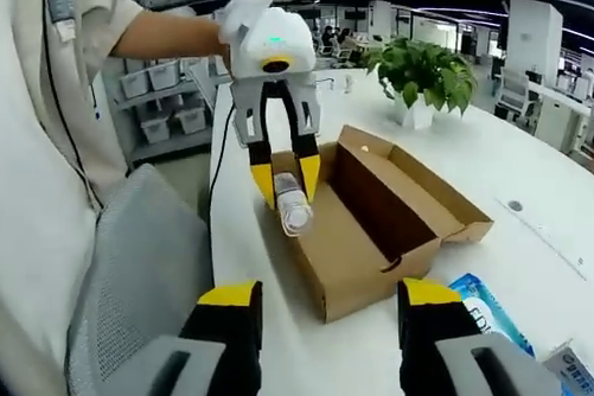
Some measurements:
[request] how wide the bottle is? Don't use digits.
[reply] Three centimetres
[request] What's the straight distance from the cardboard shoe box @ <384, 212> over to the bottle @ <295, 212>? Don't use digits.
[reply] Twenty centimetres
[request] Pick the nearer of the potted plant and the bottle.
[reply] The bottle
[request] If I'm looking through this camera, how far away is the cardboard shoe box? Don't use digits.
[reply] Thirty-eight centimetres
